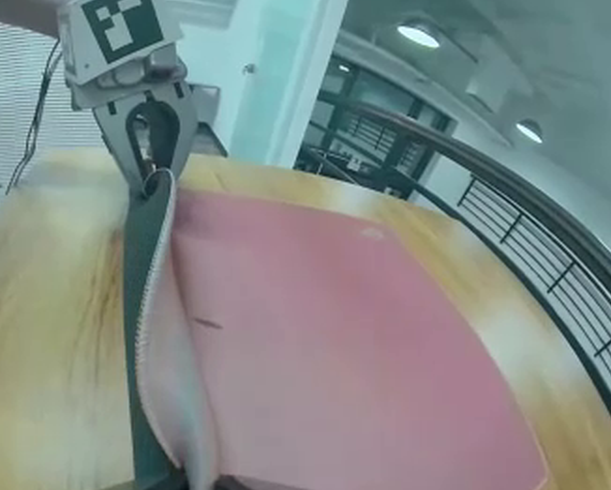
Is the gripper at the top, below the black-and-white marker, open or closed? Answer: It is closed on the edge of the material.
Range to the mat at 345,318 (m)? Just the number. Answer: 0.253
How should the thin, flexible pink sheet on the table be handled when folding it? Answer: Pinch its edge and lift gently
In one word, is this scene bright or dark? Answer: Bright
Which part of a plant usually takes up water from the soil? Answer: The roots
